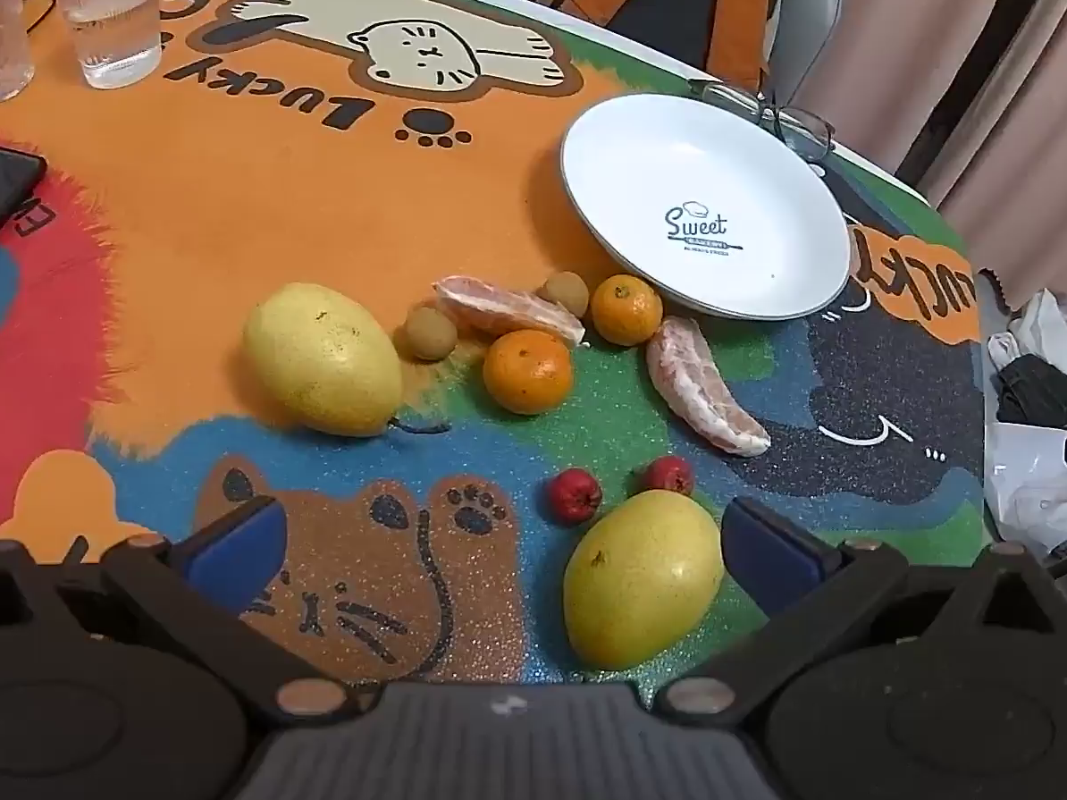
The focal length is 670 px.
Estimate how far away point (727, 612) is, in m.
0.29
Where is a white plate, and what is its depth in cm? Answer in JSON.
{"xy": [684, 189], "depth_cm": 45.1}
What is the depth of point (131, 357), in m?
0.32
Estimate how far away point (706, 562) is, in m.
0.25
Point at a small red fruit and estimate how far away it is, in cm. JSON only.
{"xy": [575, 496], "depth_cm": 29.4}
